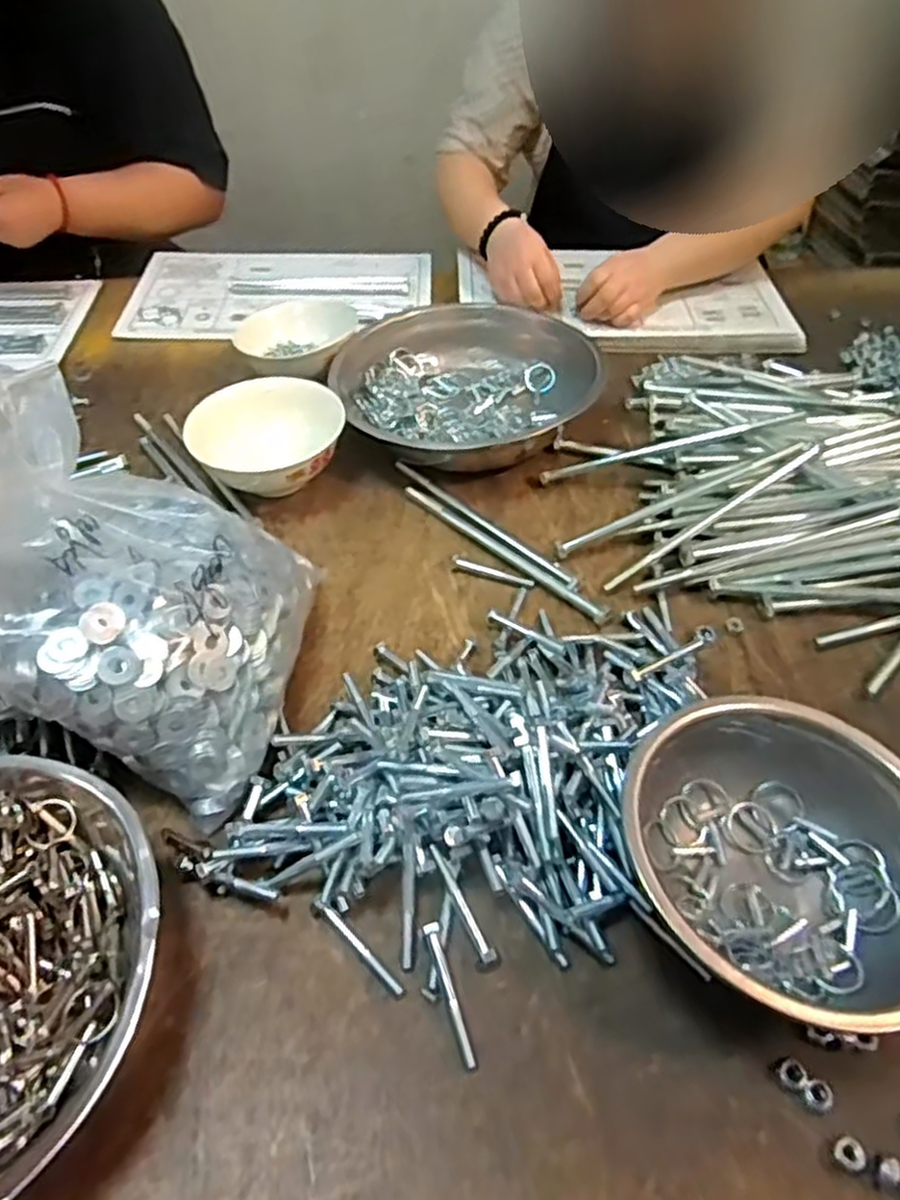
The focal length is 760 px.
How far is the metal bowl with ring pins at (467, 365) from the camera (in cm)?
75.6
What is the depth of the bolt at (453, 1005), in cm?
40.0
